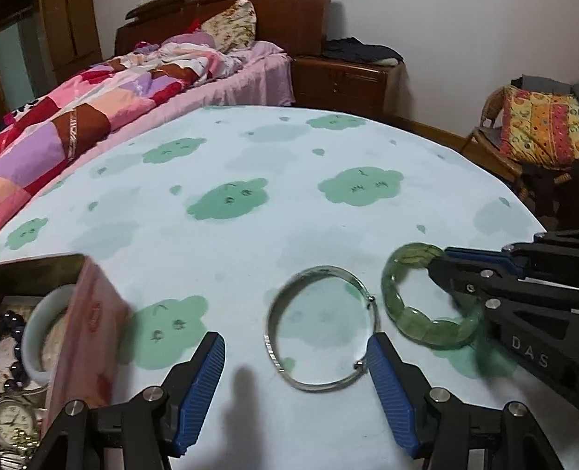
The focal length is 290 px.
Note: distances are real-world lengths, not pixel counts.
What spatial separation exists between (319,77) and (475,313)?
149.0 cm

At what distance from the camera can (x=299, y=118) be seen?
1.035 ft

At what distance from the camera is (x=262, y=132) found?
292 millimetres

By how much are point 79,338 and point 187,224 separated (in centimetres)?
11.8

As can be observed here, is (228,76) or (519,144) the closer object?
(519,144)

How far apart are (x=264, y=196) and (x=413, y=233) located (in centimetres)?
11.4

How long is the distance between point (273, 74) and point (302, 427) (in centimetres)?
146.8

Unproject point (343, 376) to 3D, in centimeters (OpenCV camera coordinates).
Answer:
(2.6, 6.8, 12.4)

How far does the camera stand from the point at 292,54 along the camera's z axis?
139.8 cm

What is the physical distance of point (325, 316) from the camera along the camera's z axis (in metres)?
0.15

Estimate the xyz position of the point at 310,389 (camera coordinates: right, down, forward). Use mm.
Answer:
(10, 72, 119)

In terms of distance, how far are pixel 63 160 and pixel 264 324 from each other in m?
0.83

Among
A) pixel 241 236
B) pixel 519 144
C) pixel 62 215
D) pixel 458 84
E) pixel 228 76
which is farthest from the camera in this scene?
pixel 458 84

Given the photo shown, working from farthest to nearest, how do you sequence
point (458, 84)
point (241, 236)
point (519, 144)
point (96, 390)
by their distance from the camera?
point (458, 84) → point (519, 144) → point (241, 236) → point (96, 390)

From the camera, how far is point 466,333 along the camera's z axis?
120mm

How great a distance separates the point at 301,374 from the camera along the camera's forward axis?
0.13m

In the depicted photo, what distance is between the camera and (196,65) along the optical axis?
40.38 inches

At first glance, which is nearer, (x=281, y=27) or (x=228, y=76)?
(x=228, y=76)

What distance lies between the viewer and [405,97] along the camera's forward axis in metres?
1.51

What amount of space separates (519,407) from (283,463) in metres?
0.10

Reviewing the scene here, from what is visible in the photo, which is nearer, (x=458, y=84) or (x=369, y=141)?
(x=369, y=141)

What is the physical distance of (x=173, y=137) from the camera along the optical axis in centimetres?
30.3

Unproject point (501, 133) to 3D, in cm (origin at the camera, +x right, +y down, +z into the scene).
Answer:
(74.9, -38.7, 77.3)
